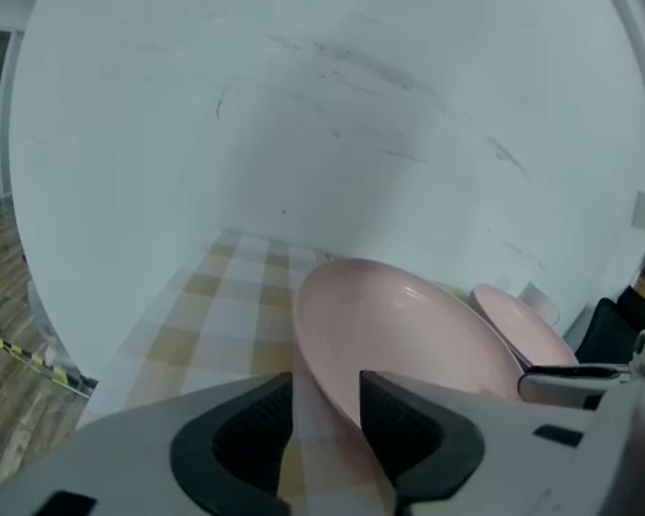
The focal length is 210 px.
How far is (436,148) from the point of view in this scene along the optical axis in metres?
0.281

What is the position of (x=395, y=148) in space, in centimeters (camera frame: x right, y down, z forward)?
(10.5, -16.2, 27.8)

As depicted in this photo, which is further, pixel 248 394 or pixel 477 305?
pixel 477 305

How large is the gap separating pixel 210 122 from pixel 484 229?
50.3 cm

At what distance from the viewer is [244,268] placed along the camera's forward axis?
0.741 ft

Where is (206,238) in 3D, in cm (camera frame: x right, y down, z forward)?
(-15.7, -2.8, 25.9)

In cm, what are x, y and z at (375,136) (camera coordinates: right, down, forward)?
(7.5, -17.4, 26.8)

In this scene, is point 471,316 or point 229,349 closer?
point 229,349

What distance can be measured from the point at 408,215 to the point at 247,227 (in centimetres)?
25.9

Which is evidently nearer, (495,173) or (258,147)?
(258,147)

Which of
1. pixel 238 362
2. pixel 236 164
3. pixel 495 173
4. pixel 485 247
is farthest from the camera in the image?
pixel 485 247

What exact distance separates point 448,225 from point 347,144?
0.751 ft

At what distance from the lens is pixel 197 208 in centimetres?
28.0

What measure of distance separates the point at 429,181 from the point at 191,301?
0.359 metres

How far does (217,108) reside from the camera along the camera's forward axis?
226mm

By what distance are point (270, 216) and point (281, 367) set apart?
0.224 m

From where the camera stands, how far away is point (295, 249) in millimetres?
306

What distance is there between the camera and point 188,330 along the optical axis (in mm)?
134

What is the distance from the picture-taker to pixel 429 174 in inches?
11.77

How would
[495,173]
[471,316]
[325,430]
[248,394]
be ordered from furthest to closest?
[495,173], [471,316], [325,430], [248,394]

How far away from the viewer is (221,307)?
0.166 m

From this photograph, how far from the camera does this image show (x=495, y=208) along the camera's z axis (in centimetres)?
33.7

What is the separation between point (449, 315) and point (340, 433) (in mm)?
222
